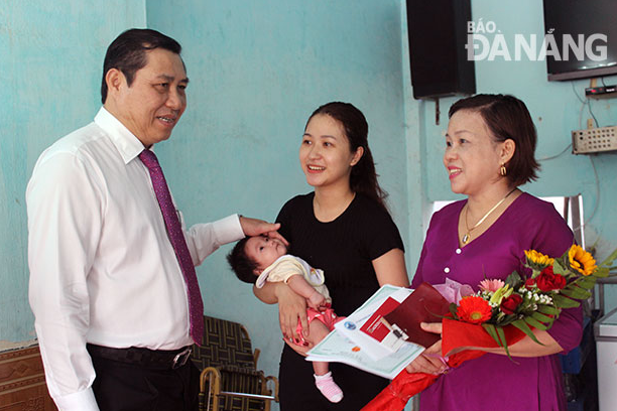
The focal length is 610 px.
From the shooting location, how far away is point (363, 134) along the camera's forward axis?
218 cm

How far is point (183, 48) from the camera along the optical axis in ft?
10.8

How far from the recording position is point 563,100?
4779 millimetres

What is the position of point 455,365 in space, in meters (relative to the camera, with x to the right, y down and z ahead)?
(0.39, 0.43, 1.64)

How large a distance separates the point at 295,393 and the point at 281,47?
258 cm

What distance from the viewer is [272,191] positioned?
12.6 ft

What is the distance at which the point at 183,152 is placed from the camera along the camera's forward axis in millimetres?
3281

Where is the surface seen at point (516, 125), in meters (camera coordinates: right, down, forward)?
(0.61, -0.24, 1.80)

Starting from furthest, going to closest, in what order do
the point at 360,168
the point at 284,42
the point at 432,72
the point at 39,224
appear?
the point at 432,72
the point at 284,42
the point at 360,168
the point at 39,224

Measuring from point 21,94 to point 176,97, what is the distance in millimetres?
767

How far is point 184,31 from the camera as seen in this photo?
10.8ft

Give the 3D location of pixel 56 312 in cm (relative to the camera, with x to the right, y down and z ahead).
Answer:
(-59, 25, 144)

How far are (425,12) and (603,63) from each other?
4.53 ft

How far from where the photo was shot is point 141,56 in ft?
5.76

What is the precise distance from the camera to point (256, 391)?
9.69ft

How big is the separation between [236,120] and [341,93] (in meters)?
1.24

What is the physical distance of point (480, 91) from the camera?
517cm

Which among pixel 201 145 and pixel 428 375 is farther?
pixel 201 145

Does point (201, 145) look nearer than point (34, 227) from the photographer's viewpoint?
No

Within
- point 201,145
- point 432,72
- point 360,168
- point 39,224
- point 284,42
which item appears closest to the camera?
point 39,224

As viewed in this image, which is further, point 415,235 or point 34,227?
point 415,235

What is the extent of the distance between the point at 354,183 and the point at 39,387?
1.32 meters

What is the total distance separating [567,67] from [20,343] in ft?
13.6
